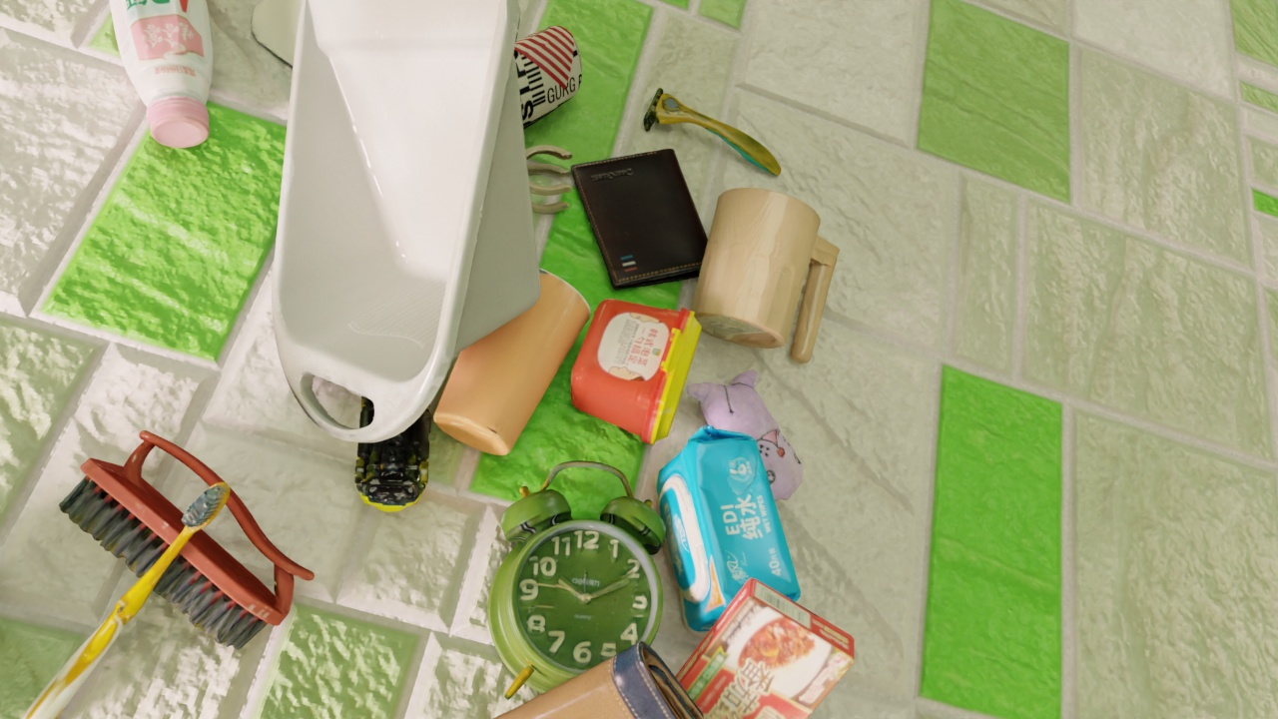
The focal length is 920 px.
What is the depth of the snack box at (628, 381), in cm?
67.6
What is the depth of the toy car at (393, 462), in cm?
63.2
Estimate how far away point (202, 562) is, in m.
0.529
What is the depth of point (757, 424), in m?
0.679
